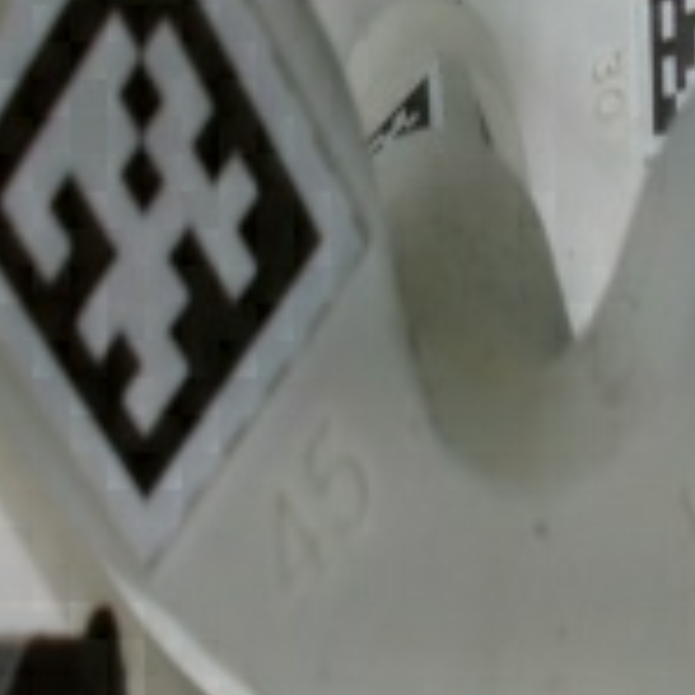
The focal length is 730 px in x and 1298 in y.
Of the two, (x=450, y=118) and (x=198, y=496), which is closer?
(x=198, y=496)

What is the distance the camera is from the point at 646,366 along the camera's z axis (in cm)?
6.8

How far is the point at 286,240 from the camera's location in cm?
6.4

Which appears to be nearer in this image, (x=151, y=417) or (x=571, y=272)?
(x=151, y=417)

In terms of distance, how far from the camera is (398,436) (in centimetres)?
6.8

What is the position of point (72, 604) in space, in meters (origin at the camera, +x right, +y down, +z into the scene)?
(-0.069, 0.036, 0.189)

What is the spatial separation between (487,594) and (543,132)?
12.0 cm

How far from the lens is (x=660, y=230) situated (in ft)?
0.222

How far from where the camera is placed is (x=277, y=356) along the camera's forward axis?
2.60 inches

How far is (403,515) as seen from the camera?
0.066 m

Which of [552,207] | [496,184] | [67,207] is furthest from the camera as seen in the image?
[552,207]

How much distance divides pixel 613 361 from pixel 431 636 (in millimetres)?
23

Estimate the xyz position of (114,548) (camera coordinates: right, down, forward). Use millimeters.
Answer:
(-21, 10, 69)

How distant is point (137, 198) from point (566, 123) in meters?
0.132

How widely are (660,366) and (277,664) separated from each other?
0.038 m

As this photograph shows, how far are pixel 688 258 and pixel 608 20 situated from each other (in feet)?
0.363

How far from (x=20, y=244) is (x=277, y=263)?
0.021 meters

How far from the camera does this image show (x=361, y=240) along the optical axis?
6.4 centimetres

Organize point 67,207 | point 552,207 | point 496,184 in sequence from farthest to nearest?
point 552,207, point 496,184, point 67,207

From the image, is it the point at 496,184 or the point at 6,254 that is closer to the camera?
the point at 6,254

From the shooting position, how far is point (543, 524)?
0.068 m

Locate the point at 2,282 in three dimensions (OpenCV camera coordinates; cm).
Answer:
(-2.9, -0.3, 6.3)

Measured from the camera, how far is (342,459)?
0.068 m
